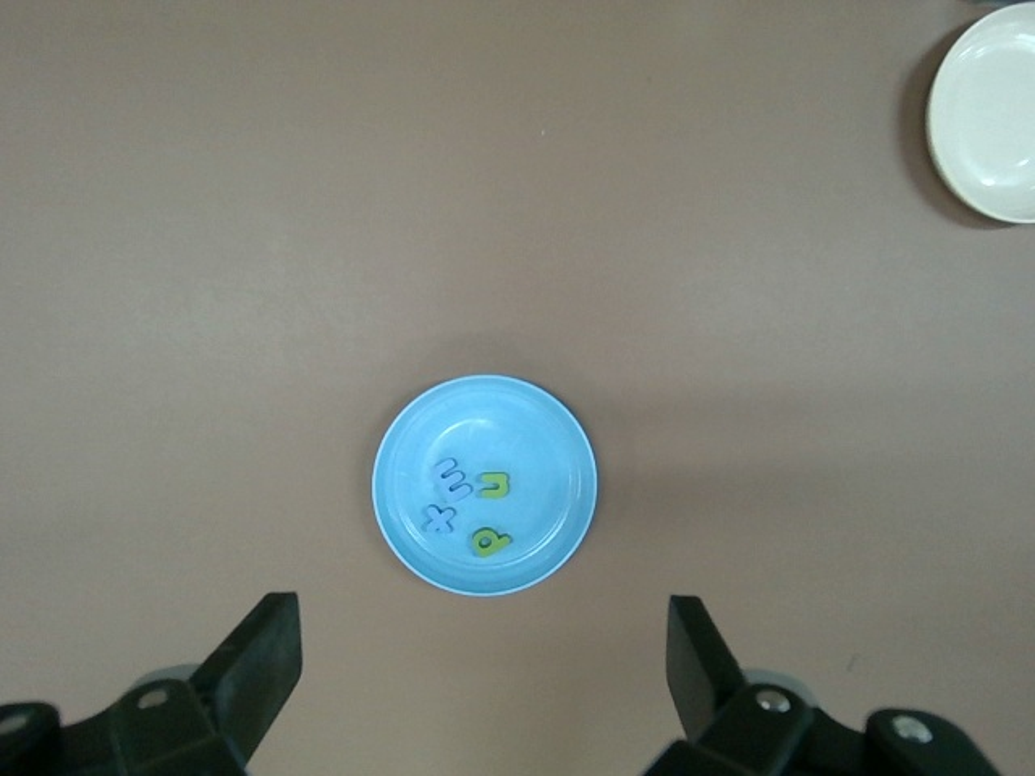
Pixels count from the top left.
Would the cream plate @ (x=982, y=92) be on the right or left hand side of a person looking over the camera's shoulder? right
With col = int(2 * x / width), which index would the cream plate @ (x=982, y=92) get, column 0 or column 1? column 1
